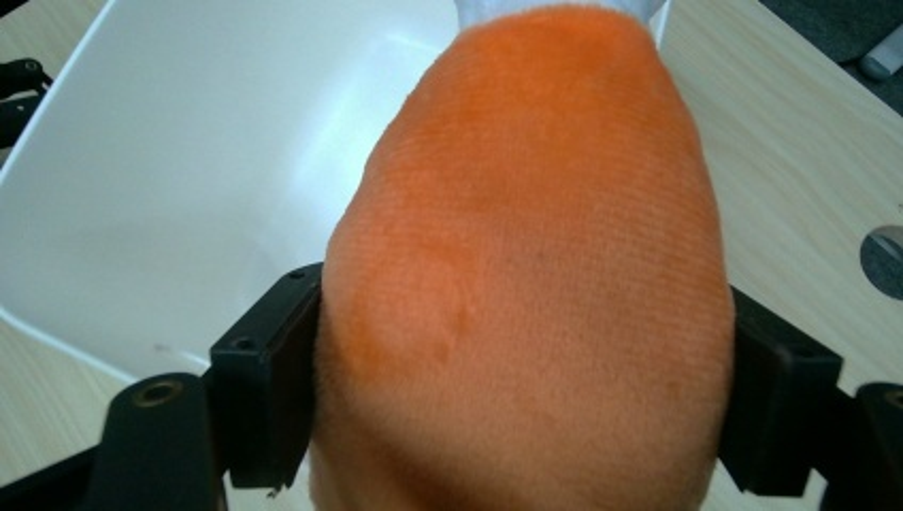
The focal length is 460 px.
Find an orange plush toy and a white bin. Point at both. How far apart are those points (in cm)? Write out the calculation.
Orange plush toy: at (533, 277), depth ~ 6.7 cm
White bin: at (192, 192), depth ~ 24.7 cm
Difference across the image ~ 15.4 cm
Depth difference = 24.7 - 6.7 = 18.0 cm
Straight-line distance = sqrt(difference across the image**2 + depth difference**2) = sqrt(15.4**2 + 18.0**2) = 23.7 cm
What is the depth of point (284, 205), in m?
0.31
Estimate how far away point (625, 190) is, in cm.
6.8
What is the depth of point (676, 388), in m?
0.07
